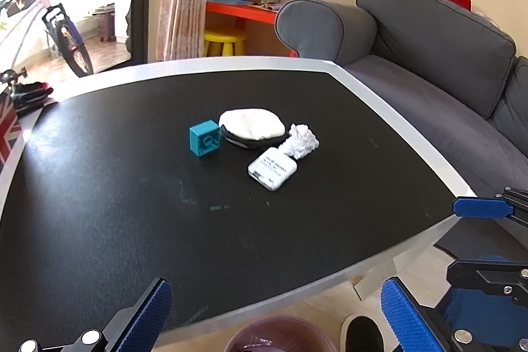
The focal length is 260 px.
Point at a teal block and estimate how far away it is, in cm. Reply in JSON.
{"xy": [204, 136], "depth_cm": 28.3}
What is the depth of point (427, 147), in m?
0.440
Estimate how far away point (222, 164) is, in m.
0.293
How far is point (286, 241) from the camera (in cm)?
24.5
